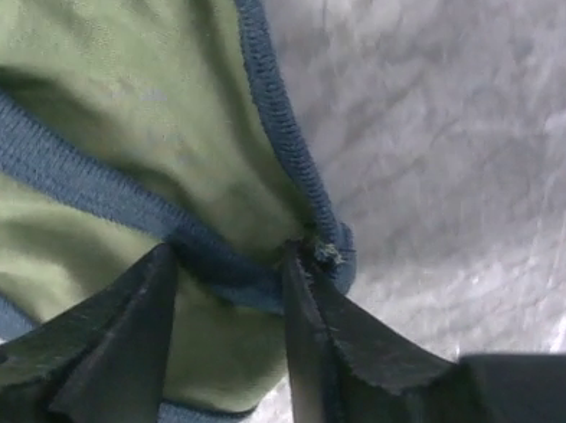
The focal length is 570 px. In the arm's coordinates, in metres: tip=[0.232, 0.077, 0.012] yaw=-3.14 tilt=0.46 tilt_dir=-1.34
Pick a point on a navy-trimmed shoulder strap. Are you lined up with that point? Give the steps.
Navy-trimmed shoulder strap: at (209, 157)
Going straight down, the gripper lands at: (227, 260)
Error right in the image: about -0.003 m
Error up in the image: about 0.029 m
Image right, in the arm's axes = (cos(yaw), sin(yaw)) = (cos(-3.14), sin(-3.14)) = (-1.000, -0.002)
Image up, in the arm's axes = (-sin(yaw), cos(yaw)) = (0.002, -1.000)
Move = error right * image right + error up * image up = -0.003 * (-1.000, -0.002) + 0.029 * (0.002, -1.000) = (0.003, -0.029) m
Goal = tip + move = (0.232, 0.077) + (0.003, -0.029) = (0.235, 0.048) m
Distance to move = sqrt(0.003^2 + (-0.029)^2) = 0.029 m
Lined up (within 0.02 m)? 0.029 >= 0.02, so no
